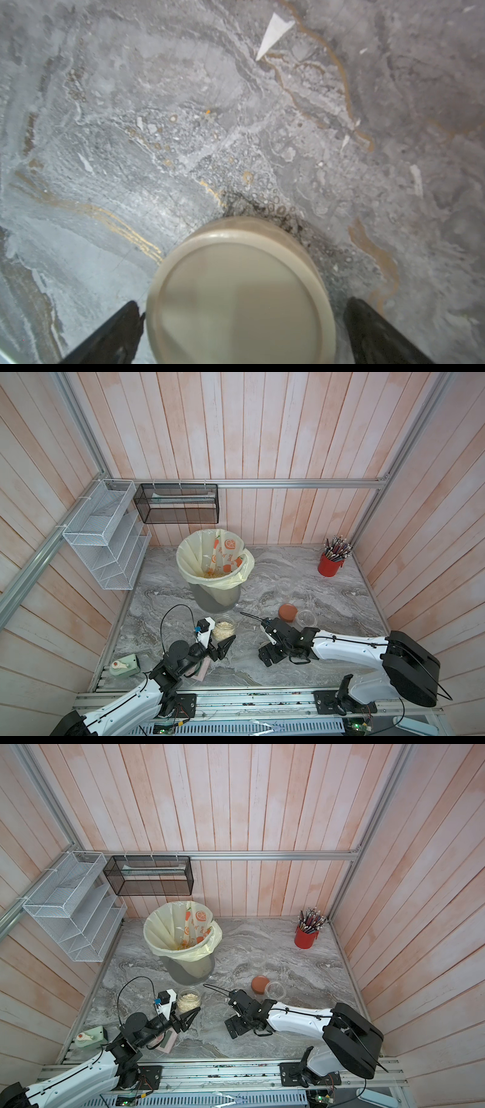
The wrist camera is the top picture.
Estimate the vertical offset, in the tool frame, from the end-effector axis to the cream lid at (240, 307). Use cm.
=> Should be 1.4 cm up.
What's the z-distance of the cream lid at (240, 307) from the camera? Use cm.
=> Close to 8.2 cm.
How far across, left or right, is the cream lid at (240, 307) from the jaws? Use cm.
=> 0.3 cm left, approximately.
